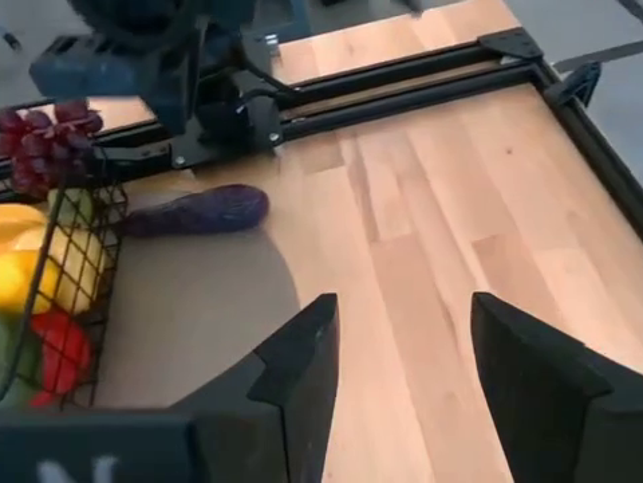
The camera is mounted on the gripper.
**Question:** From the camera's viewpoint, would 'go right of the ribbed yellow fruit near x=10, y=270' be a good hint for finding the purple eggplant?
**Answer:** yes

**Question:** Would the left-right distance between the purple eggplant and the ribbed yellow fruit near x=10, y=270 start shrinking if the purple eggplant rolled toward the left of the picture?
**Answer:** yes

